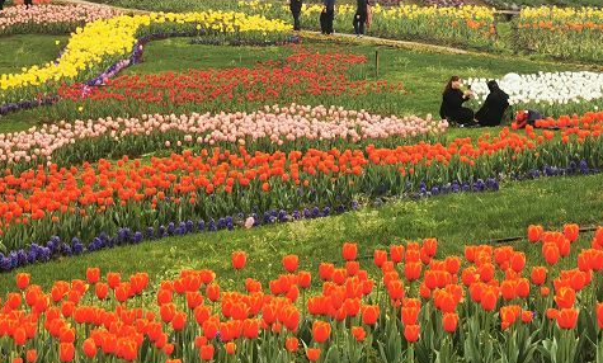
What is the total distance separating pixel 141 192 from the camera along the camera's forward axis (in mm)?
15233

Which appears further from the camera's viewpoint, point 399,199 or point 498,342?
point 399,199

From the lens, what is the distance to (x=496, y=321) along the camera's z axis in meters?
8.05

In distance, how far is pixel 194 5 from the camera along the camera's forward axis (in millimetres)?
46167

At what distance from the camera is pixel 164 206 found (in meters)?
14.5

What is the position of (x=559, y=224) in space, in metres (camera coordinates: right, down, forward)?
(2.93, 0.49, 13.13)

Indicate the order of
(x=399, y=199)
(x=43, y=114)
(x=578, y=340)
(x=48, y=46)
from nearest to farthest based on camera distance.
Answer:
(x=578, y=340) < (x=399, y=199) < (x=43, y=114) < (x=48, y=46)

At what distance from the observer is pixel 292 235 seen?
13.5 m

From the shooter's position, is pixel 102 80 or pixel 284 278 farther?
pixel 102 80

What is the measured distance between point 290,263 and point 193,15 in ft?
102

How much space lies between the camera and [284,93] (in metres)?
24.9

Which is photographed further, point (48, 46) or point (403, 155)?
point (48, 46)

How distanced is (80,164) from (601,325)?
13319 millimetres

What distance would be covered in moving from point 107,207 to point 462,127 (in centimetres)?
826

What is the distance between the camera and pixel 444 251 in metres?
12.2

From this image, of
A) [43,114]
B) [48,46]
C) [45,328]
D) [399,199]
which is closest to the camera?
[45,328]

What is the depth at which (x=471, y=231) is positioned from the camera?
1306cm

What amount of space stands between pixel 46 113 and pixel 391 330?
17123mm

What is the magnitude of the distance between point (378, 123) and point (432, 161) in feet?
13.8

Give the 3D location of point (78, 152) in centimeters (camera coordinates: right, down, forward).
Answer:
(-359, -46, 1908)

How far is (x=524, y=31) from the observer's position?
37.6 meters

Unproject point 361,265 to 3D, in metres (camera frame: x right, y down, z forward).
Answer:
(0.61, 0.86, 11.93)

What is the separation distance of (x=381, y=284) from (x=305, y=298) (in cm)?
72
